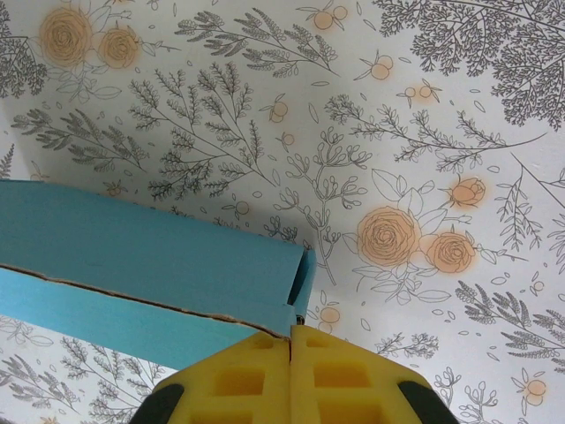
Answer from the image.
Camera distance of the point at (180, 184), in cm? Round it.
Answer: 24 cm
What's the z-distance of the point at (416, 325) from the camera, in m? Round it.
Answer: 0.23 m
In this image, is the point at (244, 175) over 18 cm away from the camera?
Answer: yes
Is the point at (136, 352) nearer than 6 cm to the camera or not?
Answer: no
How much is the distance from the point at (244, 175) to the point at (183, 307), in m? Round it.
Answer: 0.14 m
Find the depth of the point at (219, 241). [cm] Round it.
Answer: 18 cm
